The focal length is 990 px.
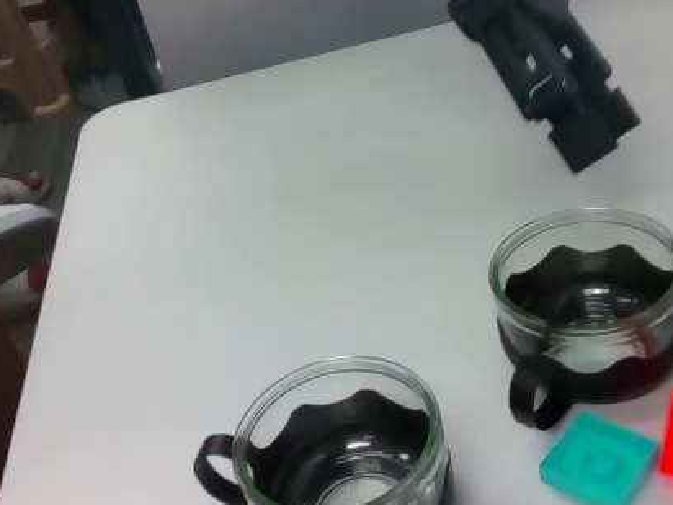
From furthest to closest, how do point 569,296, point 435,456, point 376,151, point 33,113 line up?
point 33,113 > point 376,151 > point 569,296 > point 435,456

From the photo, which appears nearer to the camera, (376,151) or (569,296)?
(569,296)

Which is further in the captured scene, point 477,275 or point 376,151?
point 376,151

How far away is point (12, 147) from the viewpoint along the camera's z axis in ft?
7.54

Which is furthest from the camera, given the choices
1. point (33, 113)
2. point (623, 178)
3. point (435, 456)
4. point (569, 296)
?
point (33, 113)

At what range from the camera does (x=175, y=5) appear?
2.540ft

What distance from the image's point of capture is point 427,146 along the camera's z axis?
567 millimetres

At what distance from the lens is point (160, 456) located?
16.62 inches

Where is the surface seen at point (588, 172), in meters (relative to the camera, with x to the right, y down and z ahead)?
(0.131, -0.042, 0.512)

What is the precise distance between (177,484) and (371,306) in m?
0.12

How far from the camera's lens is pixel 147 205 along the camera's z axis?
58.4cm

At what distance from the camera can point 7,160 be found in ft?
7.39

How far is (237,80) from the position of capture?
2.260 ft

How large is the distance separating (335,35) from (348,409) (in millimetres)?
474

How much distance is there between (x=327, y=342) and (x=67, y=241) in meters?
0.20

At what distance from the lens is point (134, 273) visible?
1.742 feet

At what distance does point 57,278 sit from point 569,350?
0.30m

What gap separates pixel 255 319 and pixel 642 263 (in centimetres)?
18.3

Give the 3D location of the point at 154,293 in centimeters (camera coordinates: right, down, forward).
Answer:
(-9.4, 2.1, 51.4)

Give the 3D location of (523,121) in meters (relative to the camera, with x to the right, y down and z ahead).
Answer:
(0.107, -0.075, 0.565)

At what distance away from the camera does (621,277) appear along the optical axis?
40.6 centimetres

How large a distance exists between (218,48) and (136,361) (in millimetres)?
388
